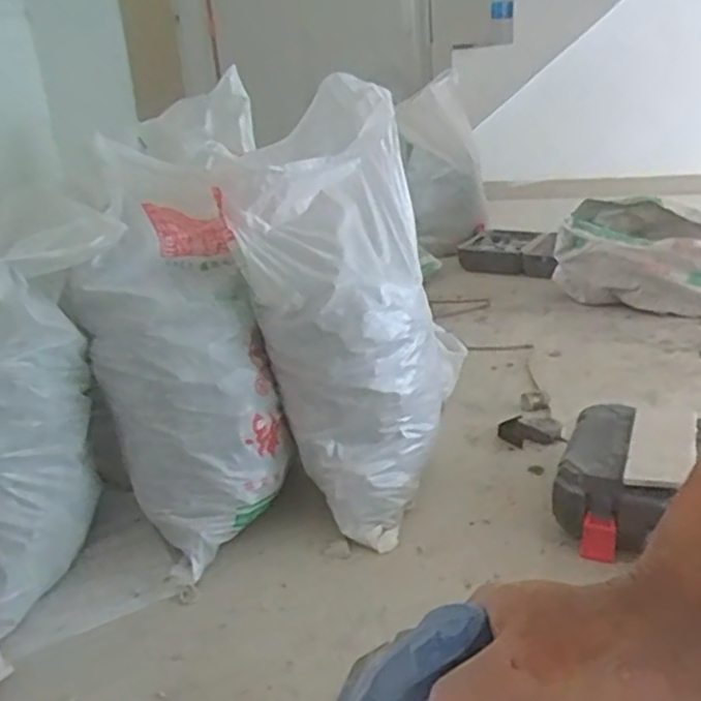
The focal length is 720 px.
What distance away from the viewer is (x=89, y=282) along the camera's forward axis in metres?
1.072

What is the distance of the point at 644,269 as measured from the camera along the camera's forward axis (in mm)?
1852

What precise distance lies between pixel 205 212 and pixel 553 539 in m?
0.767

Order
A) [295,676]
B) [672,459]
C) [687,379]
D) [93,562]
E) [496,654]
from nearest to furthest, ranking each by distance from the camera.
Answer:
[496,654] → [295,676] → [672,459] → [93,562] → [687,379]

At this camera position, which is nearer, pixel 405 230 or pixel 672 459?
pixel 672 459

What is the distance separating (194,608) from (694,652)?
0.908 metres

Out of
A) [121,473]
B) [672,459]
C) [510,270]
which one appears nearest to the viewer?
[672,459]

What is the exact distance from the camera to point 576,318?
198.4 centimetres

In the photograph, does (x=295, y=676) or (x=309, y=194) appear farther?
(x=309, y=194)

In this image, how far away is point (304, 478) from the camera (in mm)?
1223

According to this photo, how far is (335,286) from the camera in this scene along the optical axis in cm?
109.8

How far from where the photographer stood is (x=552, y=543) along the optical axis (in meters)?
1.111

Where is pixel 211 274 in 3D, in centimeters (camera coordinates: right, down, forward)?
(-22.9, -12.5, 118.0)

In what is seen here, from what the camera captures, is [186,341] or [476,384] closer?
[186,341]

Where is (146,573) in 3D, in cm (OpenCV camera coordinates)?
(-32.1, 35.0, 112.3)

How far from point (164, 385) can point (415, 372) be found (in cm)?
40.0

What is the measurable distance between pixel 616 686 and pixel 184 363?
0.920 metres

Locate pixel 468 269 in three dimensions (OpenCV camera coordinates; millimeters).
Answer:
(392, -268, 2366)

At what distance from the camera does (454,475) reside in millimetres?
1318

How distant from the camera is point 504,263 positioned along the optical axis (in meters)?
2.381

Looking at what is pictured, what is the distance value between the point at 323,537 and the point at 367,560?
8.8cm

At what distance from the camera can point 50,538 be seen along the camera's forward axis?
42.52 inches

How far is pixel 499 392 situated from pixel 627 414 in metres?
0.387
